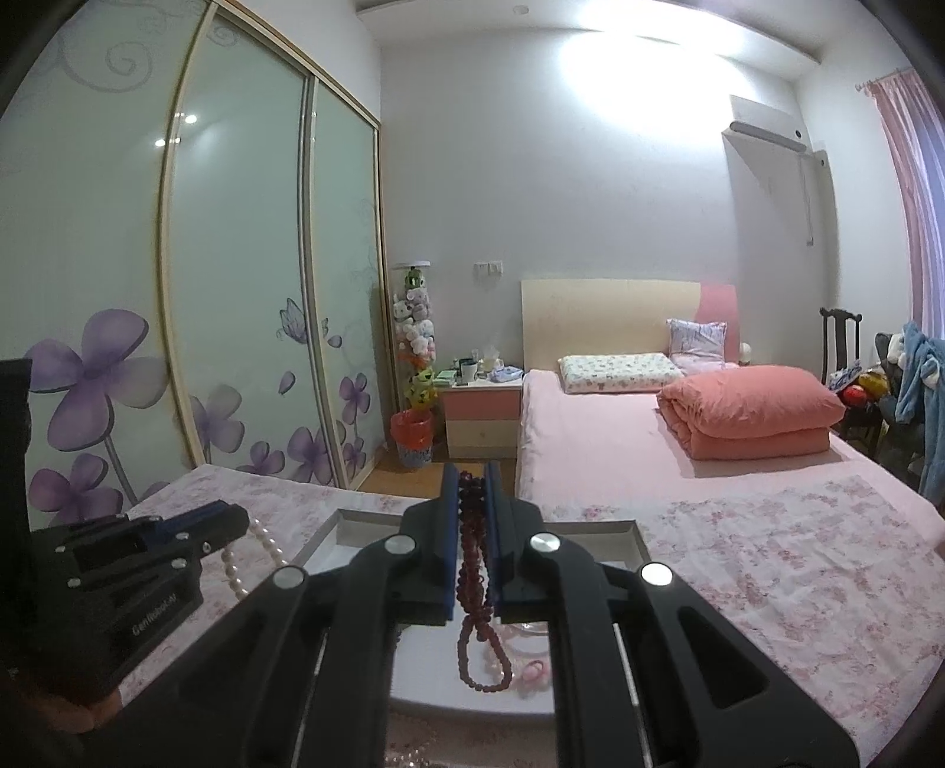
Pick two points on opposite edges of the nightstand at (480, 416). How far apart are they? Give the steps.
Physical span ≈ 46.3 cm
Endpoints: (480, 379), (482, 458)
Apparent span = sqrt((482 - 480)^2 + (458 - 379)^2) = 79 px
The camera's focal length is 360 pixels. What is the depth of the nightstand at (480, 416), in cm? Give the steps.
Depth = focal length * physical span / apparent span = 360 * 46.3 / 79 = 211.0 cm
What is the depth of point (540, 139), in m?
1.904
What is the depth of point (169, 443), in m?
0.723
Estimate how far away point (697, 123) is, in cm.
165.0
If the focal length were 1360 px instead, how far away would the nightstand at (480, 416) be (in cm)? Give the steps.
Depth = focal length * physical span / apparent span = 1360 * 46.3 / 79 = 797.1 cm
